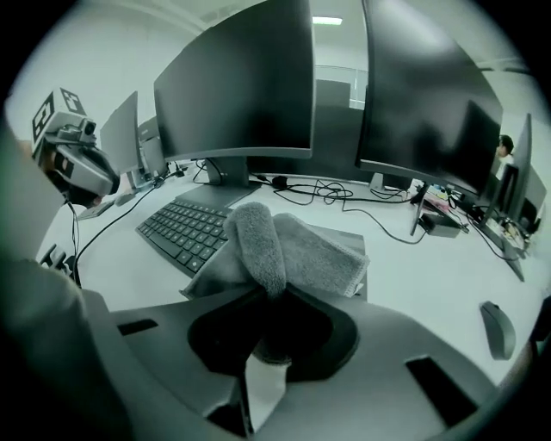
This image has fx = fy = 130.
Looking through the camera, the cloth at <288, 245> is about 10.6 centimetres away.
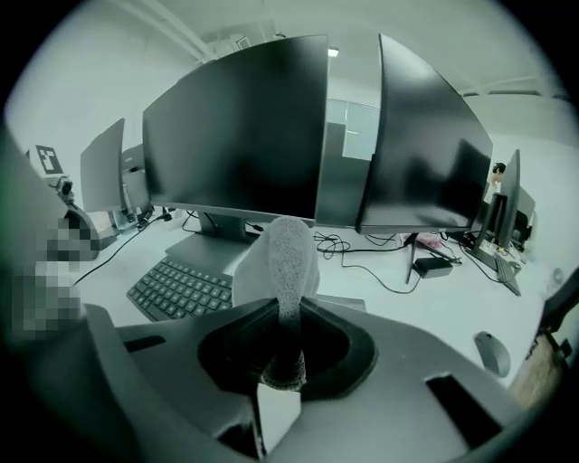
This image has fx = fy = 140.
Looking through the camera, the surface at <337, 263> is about 31.4 centimetres away.
